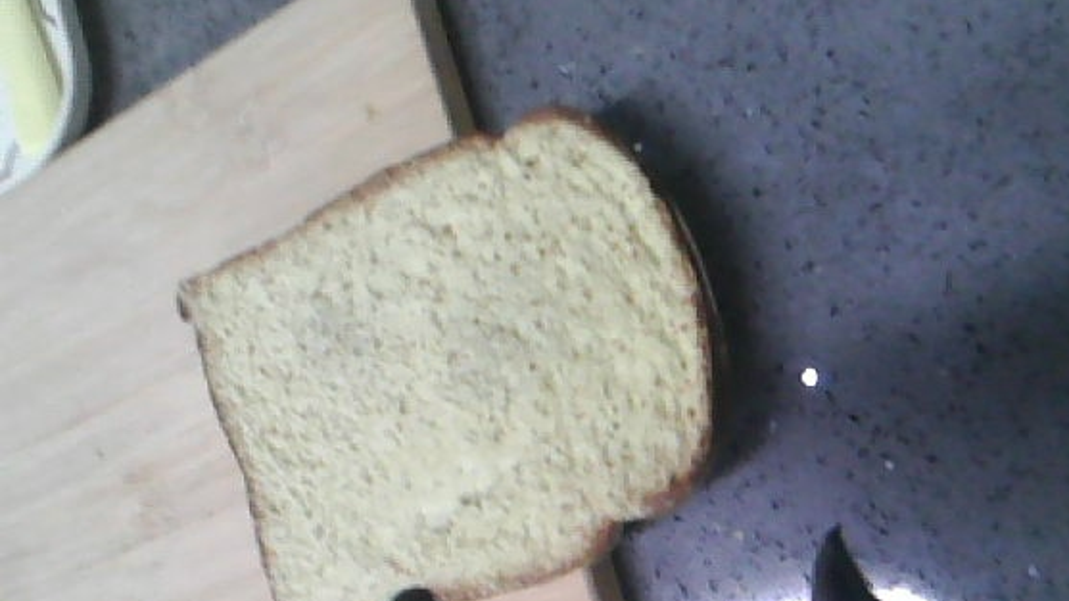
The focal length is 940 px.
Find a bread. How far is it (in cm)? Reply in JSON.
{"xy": [457, 371], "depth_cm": 23.6}
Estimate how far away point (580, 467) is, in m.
0.224
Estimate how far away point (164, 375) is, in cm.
30.0
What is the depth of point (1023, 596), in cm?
21.6
